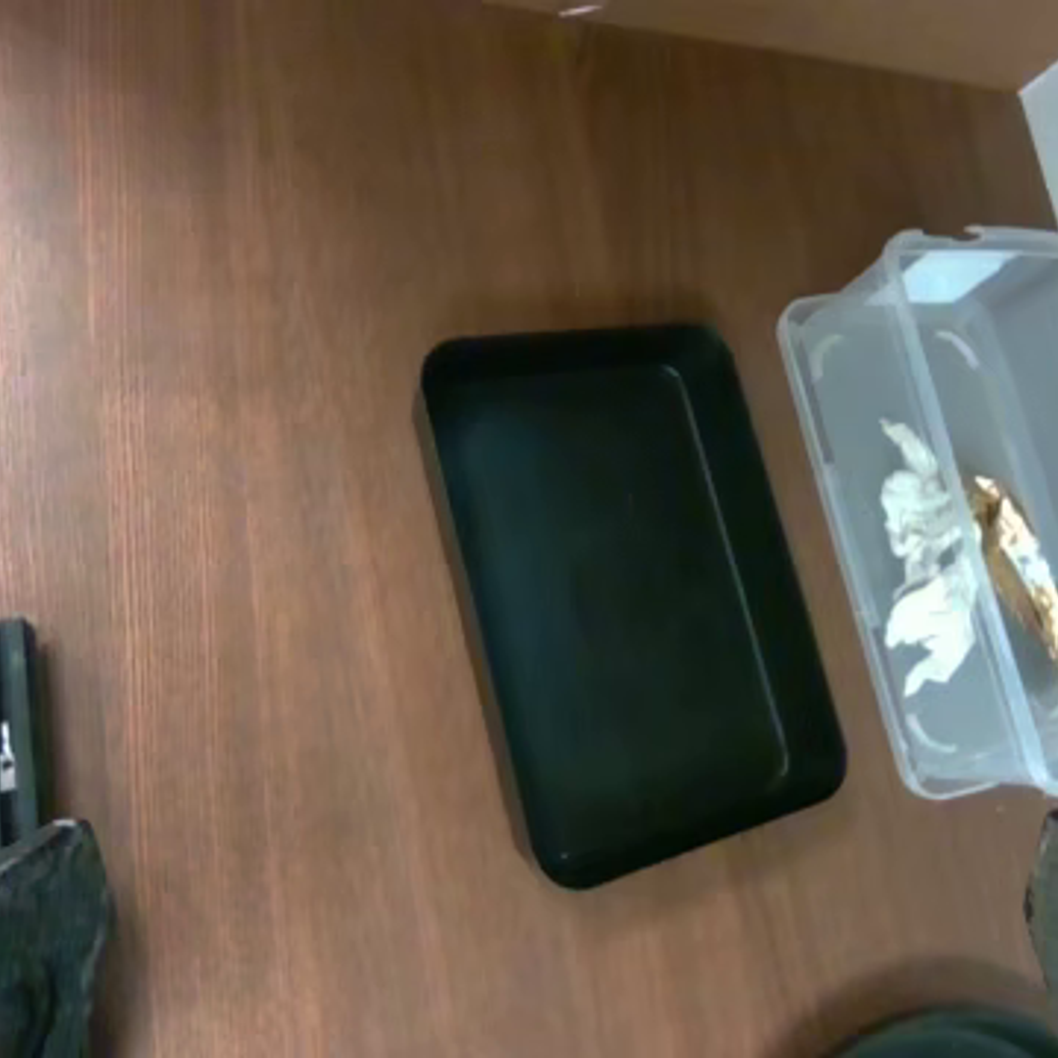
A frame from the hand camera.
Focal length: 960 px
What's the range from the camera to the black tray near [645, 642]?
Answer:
51.5cm
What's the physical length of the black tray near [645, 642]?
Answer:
27.9cm
